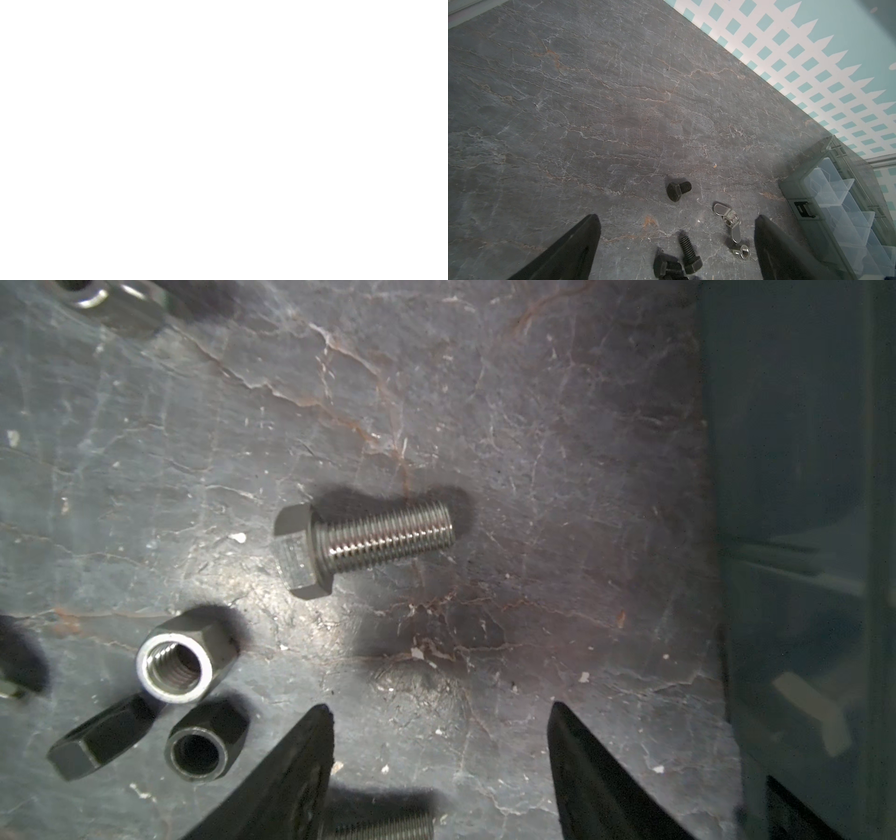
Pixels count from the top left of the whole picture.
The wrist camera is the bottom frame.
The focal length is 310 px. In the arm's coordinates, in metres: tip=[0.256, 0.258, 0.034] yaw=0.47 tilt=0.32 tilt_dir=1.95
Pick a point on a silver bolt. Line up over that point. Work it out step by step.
Silver bolt: at (370, 542)
Where the gripper would land: (434, 683)
Offset right in the picture ≈ -0.020 m
Offset up in the picture ≈ 0.052 m
Picture right, in the arm's axes = (cos(yaw), sin(yaw)) = (cos(0.47), sin(0.47)) = (0.892, 0.453)
Picture up, in the arm's axes = (-sin(yaw), cos(yaw)) = (-0.453, 0.892)
Move = offset right * picture right + offset up * picture up = -0.020 * (0.892, 0.453) + 0.052 * (-0.453, 0.892) = (-0.041, 0.037) m
Target = tip + move = (0.256, 0.258) + (-0.041, 0.037) = (0.215, 0.295) m
Length of the move = sqrt((-0.041)^2 + 0.037^2) = 0.055 m
Lined up before moving (within 0.02 m)? 0.055 >= 0.02, so no
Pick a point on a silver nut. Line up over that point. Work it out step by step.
Silver nut: at (173, 668)
Where the gripper would land: (434, 683)
Offset right in the picture ≈ -0.086 m
Offset up in the picture ≈ 0.011 m
Picture right, in the arm's axes = (cos(yaw), sin(yaw)) = (cos(0.47), sin(0.47)) = (0.892, 0.453)
Picture up, in the arm's axes = (-sin(yaw), cos(yaw)) = (-0.453, 0.892)
Move = offset right * picture right + offset up * picture up = -0.086 * (0.892, 0.453) + 0.011 * (-0.453, 0.892) = (-0.082, -0.029) m
Target = tip + move = (0.256, 0.258) + (-0.082, -0.029) = (0.174, 0.229) m
Length of the move = sqrt((-0.082)^2 + (-0.029)^2) = 0.087 m
Lined up before moving (within 0.02 m)? 0.087 >= 0.02, so no
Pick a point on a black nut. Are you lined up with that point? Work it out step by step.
Black nut: at (197, 747)
Where the gripper would land: (434, 683)
Offset right in the picture ≈ -0.083 m
Offset up in the picture ≈ -0.018 m
Picture right, in the arm's axes = (cos(yaw), sin(yaw)) = (cos(0.47), sin(0.47)) = (0.892, 0.453)
Picture up, in the arm's axes = (-sin(yaw), cos(yaw)) = (-0.453, 0.892)
Move = offset right * picture right + offset up * picture up = -0.083 * (0.892, 0.453) + (-0.018) * (-0.453, 0.892) = (-0.066, -0.054) m
Target = tip + move = (0.256, 0.258) + (-0.066, -0.054) = (0.190, 0.204) m
Length of the move = sqrt((-0.066)^2 + (-0.054)^2) = 0.085 m
Lined up (within 0.02 m)? 0.085 >= 0.02, so no
